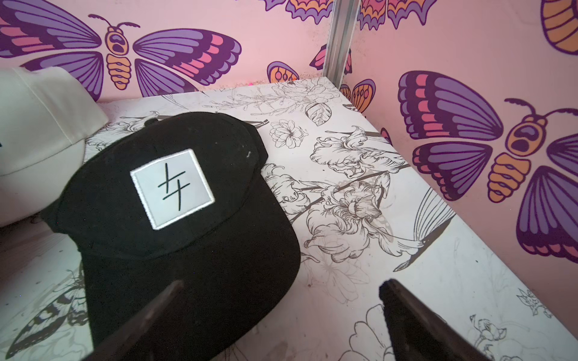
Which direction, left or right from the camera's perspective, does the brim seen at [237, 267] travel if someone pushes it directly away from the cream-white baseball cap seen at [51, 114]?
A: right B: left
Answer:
A: right
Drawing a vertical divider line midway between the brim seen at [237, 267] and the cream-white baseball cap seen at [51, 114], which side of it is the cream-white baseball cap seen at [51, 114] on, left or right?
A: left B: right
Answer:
A: left
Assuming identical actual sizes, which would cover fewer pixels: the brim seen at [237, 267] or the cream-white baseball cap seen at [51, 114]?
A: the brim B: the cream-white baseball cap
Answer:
B: the cream-white baseball cap
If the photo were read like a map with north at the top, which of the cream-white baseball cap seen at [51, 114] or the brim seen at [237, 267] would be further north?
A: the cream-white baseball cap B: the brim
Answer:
A: the cream-white baseball cap
